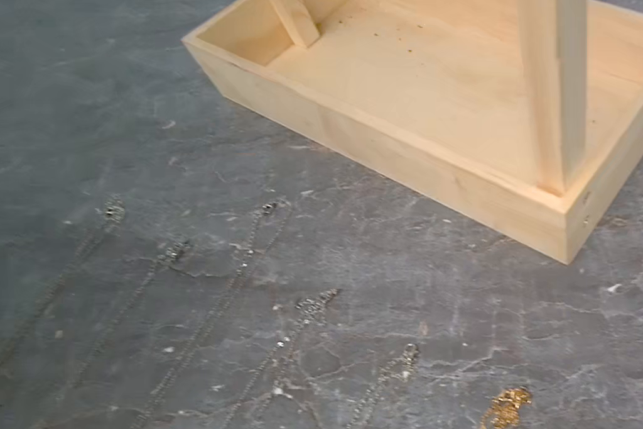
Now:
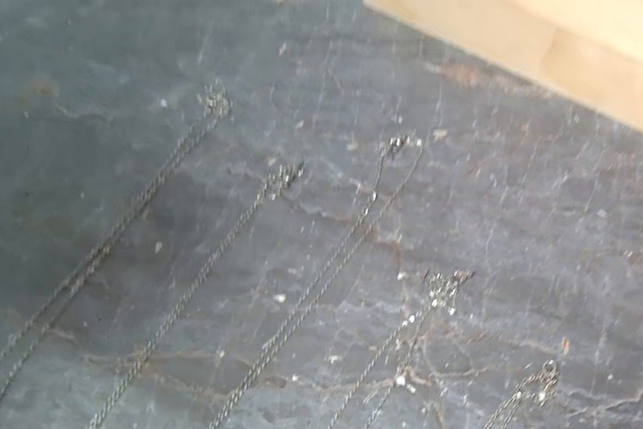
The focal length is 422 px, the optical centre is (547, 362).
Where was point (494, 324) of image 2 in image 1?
[360, 326]
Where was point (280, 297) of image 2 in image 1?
[169, 349]
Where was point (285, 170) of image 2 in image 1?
[172, 249]
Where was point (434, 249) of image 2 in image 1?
[305, 280]
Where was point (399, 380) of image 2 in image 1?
[277, 391]
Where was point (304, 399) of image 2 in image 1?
[190, 428]
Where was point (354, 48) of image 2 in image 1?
[232, 147]
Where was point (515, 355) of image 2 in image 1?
[380, 346]
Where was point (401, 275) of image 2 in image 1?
[276, 306]
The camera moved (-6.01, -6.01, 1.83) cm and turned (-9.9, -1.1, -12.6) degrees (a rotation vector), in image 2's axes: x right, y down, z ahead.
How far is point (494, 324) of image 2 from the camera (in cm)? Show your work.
In image 1: (360, 326)
Lens distortion: small
Without the rotation = (360, 326) rotated by (9.9, 1.1, 12.6) degrees = (383, 211)
Disparity in y = 211 - 324 = -113 px
Pixels from centre = 211 - 362 = -151 px
Depth = (focal length * move down - pixels from centre * move ahead) / disparity = (422 * (-6.01) - (-151) * 1.83) / (-113) = (-2536.22 - (-276.33)) / (-113) = -2259.89 / (-113) = 20.0 cm
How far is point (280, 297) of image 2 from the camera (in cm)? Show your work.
In image 1: (169, 349)
Lens distortion: small
Without the rotation = (169, 349) rotated by (9.9, 1.1, 12.6) degrees = (190, 192)
Disparity in y = 192 - 297 = -105 px
Pixels from centre = 192 - 362 = -170 px
Depth = (focal length * move down - pixels from centre * move ahead) / disparity = (422 * (-6.01) - (-170) * 1.83) / (-105) = (-2536.22 - (-311.1)) / (-105) = -2225.12 / (-105) = 21.2 cm
